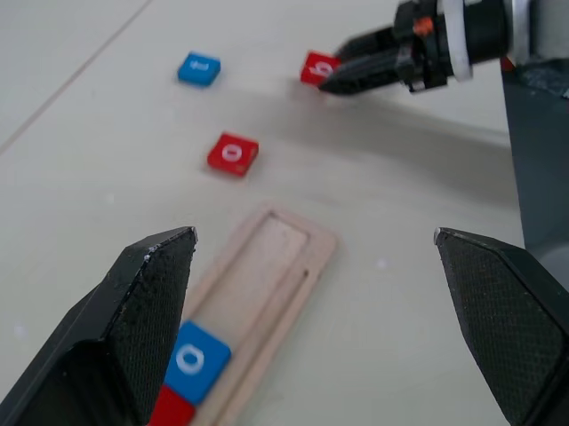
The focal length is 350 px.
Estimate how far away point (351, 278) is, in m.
0.21
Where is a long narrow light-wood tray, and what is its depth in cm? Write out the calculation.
Location: (247, 301)
Edges: (192, 289), (282, 341)
Size in the image = √((282 − 192)² + (341 − 289)²) = 104 px
Real size ≈ 5.7 cm
Distance from the camera = focal length × real size / size in the image = 350 × 5.7 / 104 = 19.2 cm
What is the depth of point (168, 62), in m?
0.29
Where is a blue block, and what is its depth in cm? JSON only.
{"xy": [200, 357], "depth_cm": 17.4}
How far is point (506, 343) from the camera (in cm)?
7.0
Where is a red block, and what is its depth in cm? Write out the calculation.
Location: (234, 153)
Edges: (214, 148), (254, 160)
Size in the image = √((254 − 214)² + (160 − 148)²) = 42 px
Real size ≈ 3.0 cm
Distance from the camera = focal length × real size / size in the image = 350 × 3.0 / 42 = 25.0 cm
